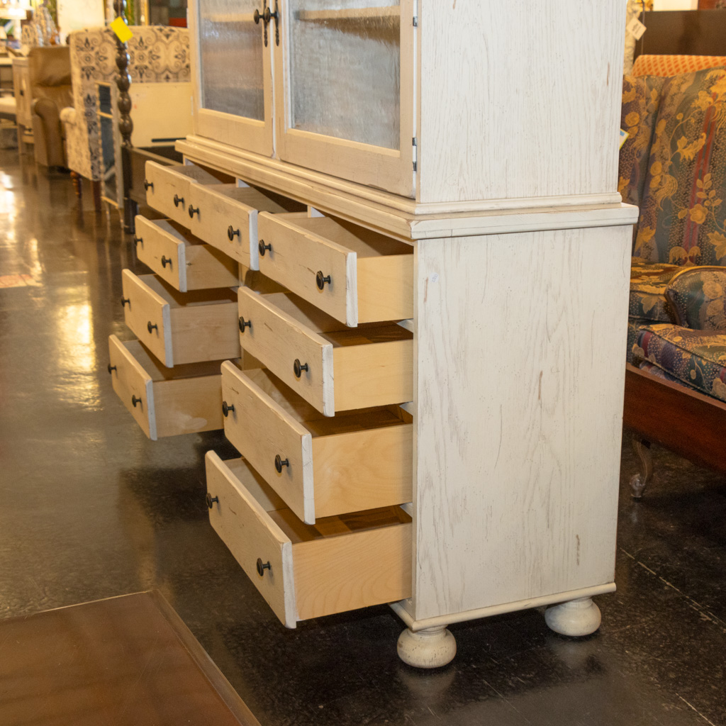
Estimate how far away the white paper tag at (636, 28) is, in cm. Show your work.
Opposite edges: (627, 23), (642, 34)
True size ≈ 6.7 cm
Apparent size = √((642 − 627)² + (34 − 23)²) = 19 px
Focal length ≈ 890 px
Depth = focal length × true size ÷ apparent size = 890 × 6.7 ÷ 19 = 313.8 cm
